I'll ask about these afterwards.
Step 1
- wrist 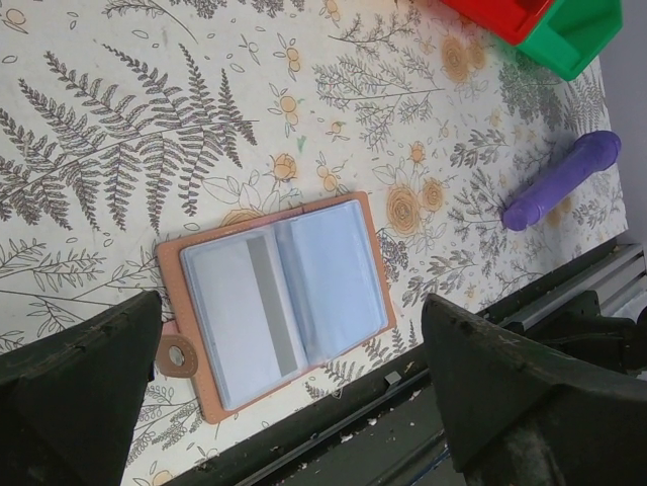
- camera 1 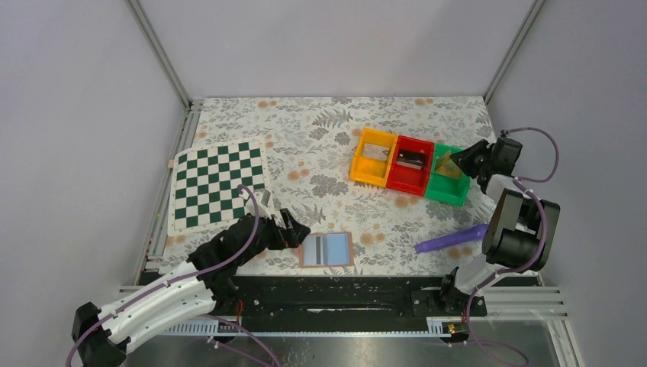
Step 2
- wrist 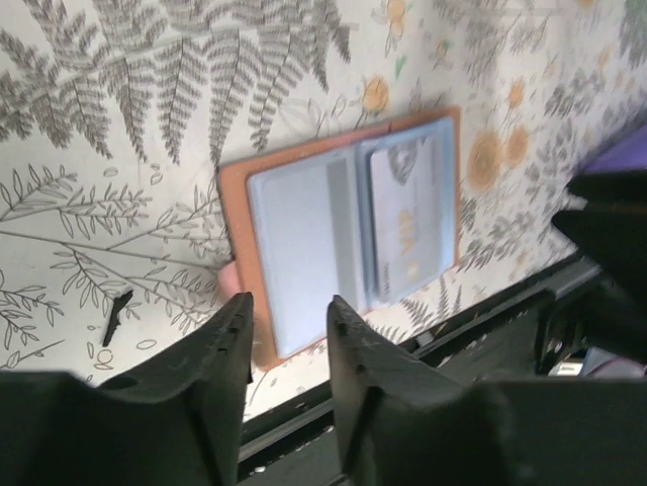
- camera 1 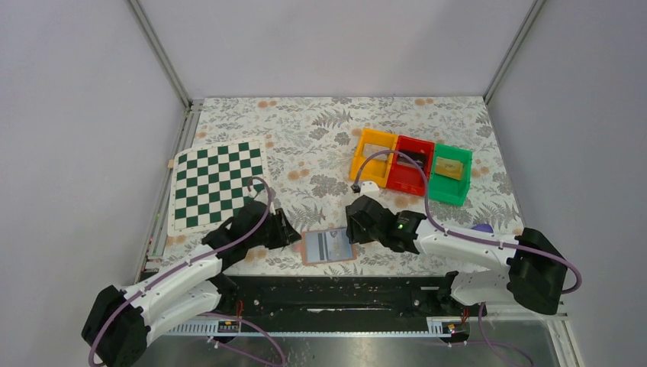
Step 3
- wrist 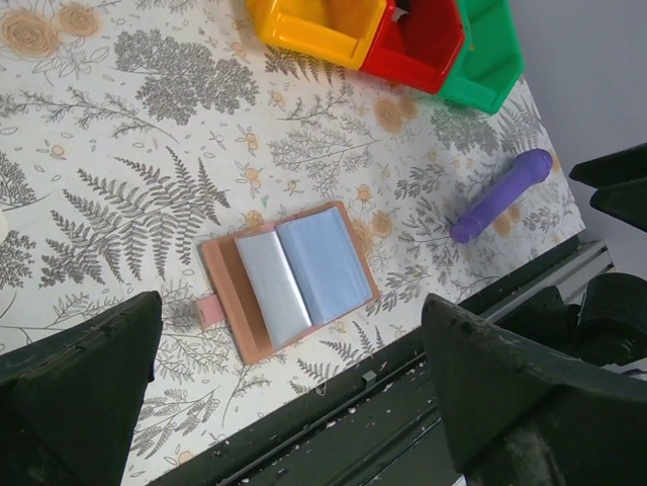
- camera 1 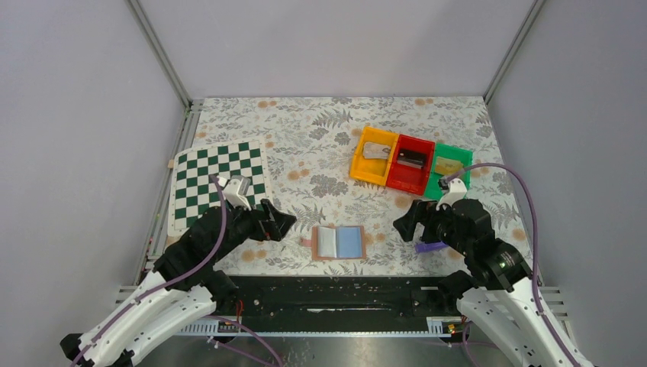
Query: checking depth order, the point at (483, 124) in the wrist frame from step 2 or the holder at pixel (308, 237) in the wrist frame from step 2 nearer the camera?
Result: The holder at pixel (308, 237) in the wrist frame from step 2
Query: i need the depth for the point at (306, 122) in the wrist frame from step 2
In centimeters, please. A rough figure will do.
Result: 20 cm
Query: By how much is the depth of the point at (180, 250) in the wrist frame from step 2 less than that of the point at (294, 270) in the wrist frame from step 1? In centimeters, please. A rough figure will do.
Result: 10 cm
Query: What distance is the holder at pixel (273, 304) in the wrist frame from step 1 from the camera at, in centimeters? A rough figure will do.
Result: 26 cm
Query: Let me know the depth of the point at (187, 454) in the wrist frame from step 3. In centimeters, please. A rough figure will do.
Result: 30 cm
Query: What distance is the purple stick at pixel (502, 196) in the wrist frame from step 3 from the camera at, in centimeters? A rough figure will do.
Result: 57 cm
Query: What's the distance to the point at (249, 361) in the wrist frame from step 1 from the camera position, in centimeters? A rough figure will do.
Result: 25 cm
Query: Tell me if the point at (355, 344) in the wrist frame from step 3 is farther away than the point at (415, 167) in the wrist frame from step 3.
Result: No
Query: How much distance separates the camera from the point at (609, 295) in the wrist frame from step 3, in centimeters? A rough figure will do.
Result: 46 cm
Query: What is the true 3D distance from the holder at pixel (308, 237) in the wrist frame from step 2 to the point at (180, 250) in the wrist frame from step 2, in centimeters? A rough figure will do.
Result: 6 cm
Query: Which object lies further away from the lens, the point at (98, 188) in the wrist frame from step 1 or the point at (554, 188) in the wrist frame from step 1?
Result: The point at (554, 188) in the wrist frame from step 1
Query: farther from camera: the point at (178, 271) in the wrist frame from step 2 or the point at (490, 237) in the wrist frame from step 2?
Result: The point at (490, 237) in the wrist frame from step 2
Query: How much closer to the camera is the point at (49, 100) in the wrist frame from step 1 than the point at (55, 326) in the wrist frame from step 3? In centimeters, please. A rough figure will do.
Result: 7 cm
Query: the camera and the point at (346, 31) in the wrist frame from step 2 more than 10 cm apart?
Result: Yes
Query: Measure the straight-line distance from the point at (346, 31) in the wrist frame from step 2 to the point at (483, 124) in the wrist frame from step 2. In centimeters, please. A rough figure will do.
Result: 13 cm
